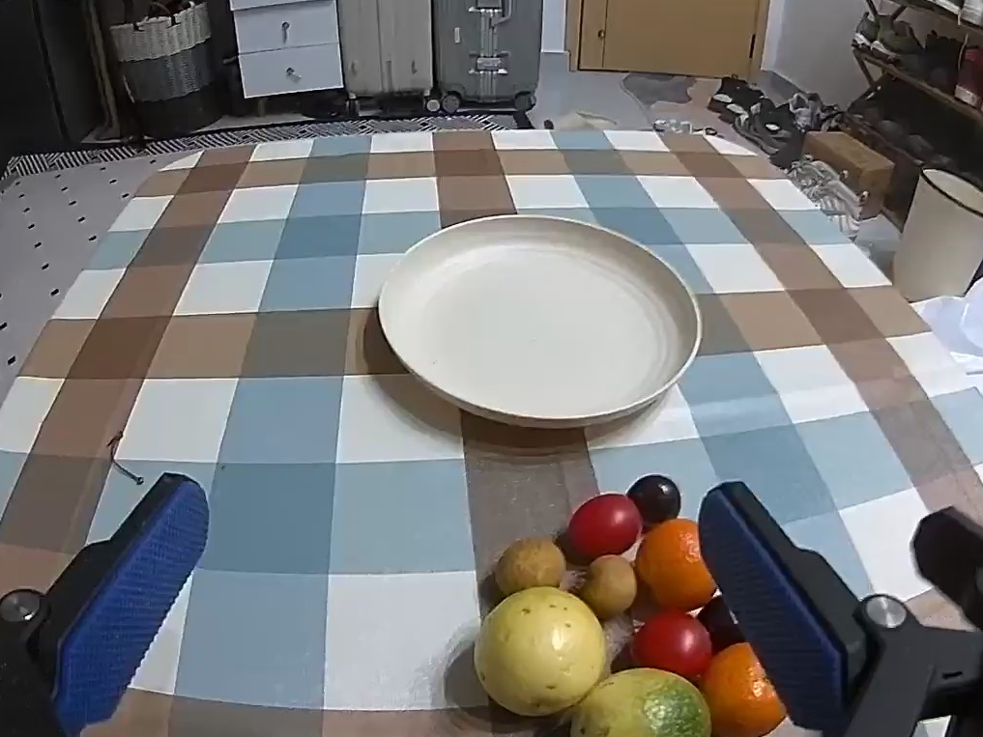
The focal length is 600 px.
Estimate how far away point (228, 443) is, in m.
0.303
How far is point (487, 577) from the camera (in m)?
0.245
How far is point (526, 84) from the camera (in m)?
1.852
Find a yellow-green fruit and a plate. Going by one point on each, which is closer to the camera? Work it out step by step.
Yellow-green fruit: pixel (539, 657), depth ≈ 17.4 cm
Plate: pixel (534, 321), depth ≈ 37.8 cm
Compare the depths: 17.4 < 37.8
Closer to the camera: yellow-green fruit
